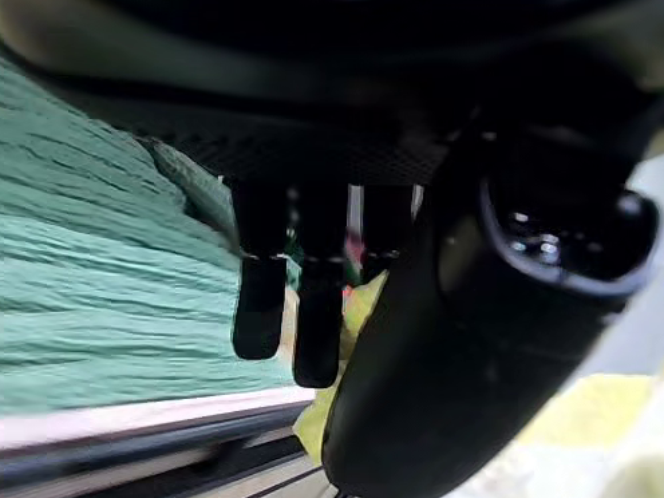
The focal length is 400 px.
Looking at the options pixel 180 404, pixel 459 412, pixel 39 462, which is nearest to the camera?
pixel 459 412

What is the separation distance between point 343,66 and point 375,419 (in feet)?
0.180

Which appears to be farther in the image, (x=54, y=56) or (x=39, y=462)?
(x=39, y=462)

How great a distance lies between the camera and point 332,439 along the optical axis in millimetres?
82

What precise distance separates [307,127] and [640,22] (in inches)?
1.55

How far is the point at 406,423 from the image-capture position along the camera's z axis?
65 mm

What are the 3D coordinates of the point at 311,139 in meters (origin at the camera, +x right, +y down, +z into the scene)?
(-0.003, -0.016, 0.064)

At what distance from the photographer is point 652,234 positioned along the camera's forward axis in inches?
1.87

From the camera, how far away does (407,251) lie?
60 mm

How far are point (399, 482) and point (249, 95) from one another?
0.233ft

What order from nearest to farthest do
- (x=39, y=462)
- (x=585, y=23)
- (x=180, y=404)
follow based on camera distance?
1. (x=585, y=23)
2. (x=39, y=462)
3. (x=180, y=404)

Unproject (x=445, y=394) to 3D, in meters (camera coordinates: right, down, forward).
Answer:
(0.017, 0.022, 0.059)

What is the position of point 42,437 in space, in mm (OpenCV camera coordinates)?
(-129, 84, 185)

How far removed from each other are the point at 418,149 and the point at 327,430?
0.062 metres

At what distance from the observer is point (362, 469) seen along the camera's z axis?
0.077m

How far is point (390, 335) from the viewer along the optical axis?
62 millimetres

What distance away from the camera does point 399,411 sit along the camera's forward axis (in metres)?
0.064

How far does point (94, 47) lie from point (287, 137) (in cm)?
2.5

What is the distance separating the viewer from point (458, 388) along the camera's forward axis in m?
0.057

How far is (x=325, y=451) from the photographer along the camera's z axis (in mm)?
87

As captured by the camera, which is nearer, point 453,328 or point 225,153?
point 453,328

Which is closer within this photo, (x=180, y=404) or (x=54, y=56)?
(x=54, y=56)

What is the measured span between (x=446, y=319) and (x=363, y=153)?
31 mm
